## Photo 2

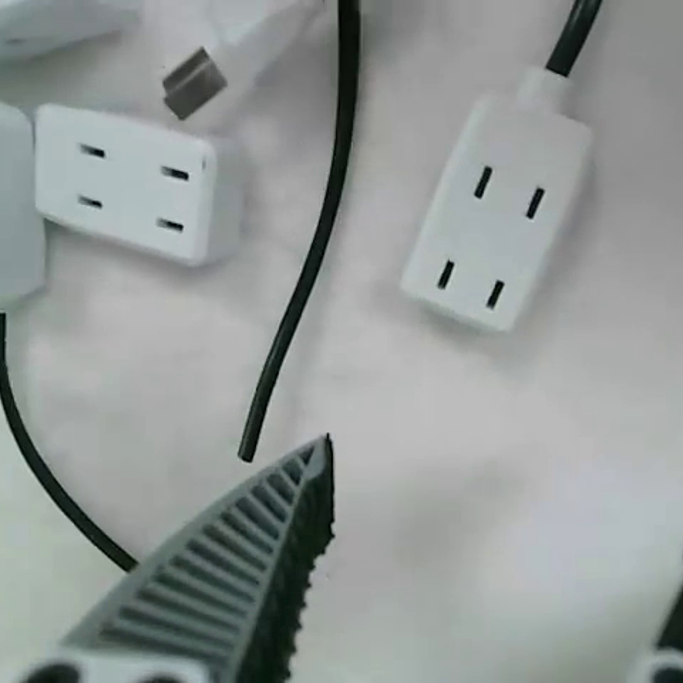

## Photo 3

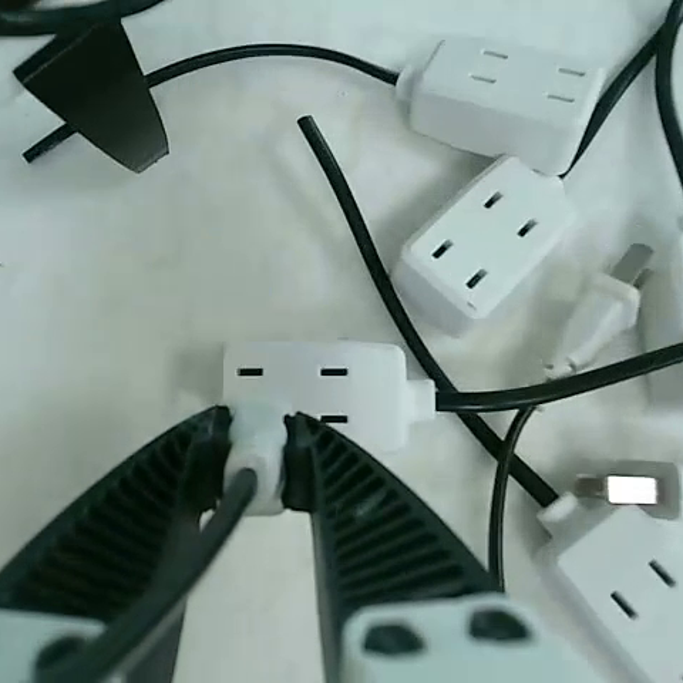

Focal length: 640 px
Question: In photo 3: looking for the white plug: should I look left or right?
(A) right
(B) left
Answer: (A) right

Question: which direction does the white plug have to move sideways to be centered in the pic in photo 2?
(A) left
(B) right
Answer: (A) left

